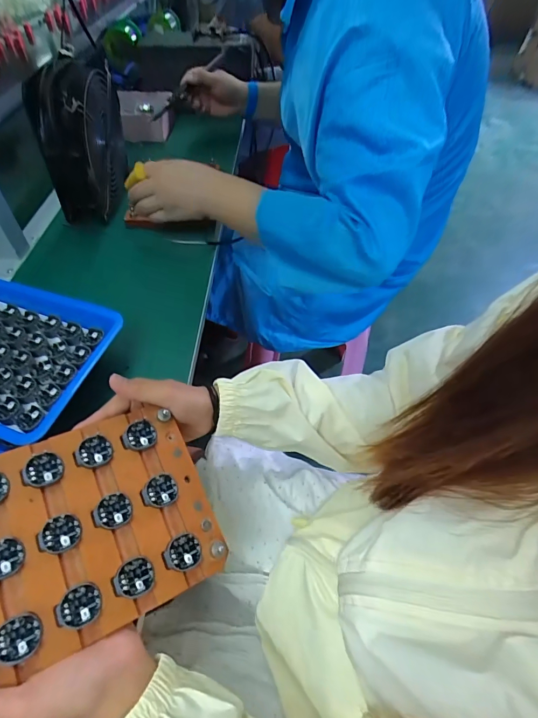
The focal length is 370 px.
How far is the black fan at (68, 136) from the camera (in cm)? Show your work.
Edges: (56, 58), (110, 220)
Actual span ≈ 27.4 cm
Apparent span = √((110 − 56)² + (220 − 58)²) = 171 px
Distance from the camera = focal length × actual span / apparent span = 370 × 27.4 / 171 = 59.3 cm
